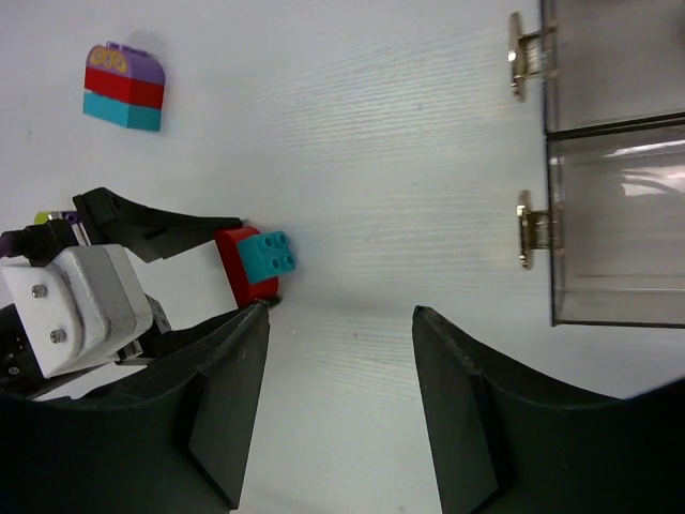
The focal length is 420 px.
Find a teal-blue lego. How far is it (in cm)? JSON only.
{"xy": [268, 257], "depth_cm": 29.4}
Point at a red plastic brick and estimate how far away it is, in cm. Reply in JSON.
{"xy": [134, 91], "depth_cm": 33.7}
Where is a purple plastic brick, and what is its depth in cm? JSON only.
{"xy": [120, 59], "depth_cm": 33.4}
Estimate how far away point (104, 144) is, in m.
0.410
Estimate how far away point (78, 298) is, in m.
0.162
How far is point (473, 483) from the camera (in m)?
0.080
